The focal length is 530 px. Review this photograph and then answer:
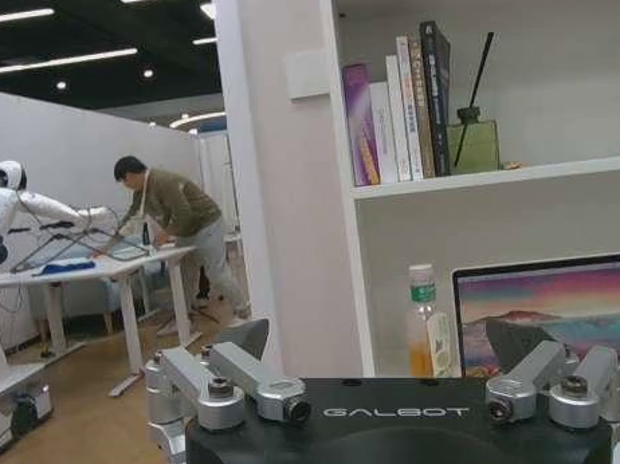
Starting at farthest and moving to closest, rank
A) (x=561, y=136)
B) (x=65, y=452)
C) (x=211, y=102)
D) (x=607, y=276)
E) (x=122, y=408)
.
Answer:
1. (x=211, y=102)
2. (x=122, y=408)
3. (x=65, y=452)
4. (x=561, y=136)
5. (x=607, y=276)

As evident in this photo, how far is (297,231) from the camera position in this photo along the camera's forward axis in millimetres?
1106

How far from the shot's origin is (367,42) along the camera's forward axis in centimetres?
103.1

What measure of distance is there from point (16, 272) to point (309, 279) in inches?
119.07

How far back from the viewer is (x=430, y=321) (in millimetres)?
840

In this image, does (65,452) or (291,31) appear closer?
(291,31)

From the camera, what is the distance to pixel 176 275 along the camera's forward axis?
12.334ft

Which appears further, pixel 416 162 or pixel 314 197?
pixel 314 197

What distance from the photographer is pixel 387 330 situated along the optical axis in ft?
3.597

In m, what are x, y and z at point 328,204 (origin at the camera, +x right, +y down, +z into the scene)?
(0.038, -0.057, 1.087)

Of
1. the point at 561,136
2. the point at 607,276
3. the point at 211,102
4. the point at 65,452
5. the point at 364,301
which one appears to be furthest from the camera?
the point at 211,102

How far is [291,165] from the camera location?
1.092m

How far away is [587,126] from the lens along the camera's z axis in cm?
98.8

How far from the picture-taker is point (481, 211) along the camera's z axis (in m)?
1.038

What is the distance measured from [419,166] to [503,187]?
0.260 metres

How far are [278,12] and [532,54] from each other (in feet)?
1.682

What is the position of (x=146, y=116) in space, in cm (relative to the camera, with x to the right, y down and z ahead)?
(-195.1, -140.1, 645.7)

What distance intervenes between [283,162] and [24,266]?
3.282 meters

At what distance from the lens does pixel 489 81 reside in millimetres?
1008

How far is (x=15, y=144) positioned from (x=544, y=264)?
4608 millimetres

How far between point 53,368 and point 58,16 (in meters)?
4.569

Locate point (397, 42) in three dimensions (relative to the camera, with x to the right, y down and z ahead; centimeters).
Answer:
(14.4, -31.2, 84.7)

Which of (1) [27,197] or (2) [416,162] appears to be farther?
(1) [27,197]
